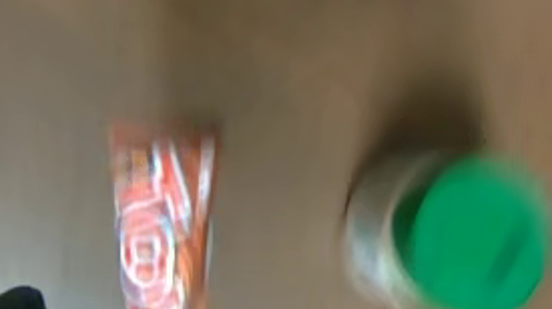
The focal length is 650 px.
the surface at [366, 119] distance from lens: 35 centimeters
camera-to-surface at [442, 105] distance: 36 centimeters
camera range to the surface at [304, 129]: 34 centimeters
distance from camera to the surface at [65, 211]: 31 centimeters
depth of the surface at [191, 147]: 33 centimeters
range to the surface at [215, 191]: 33 centimeters
